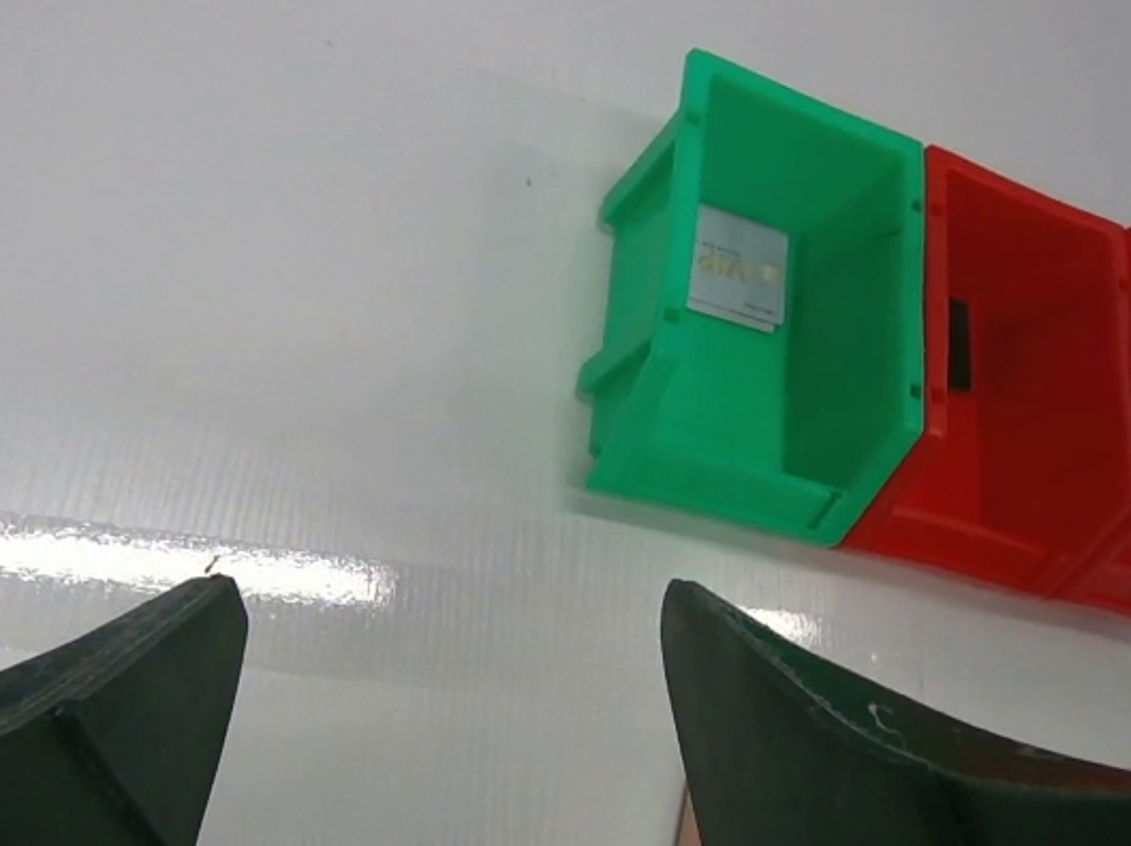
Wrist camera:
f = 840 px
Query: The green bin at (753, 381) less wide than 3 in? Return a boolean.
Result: false
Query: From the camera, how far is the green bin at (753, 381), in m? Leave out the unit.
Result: 0.406
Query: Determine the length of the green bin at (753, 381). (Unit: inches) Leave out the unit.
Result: 7.3
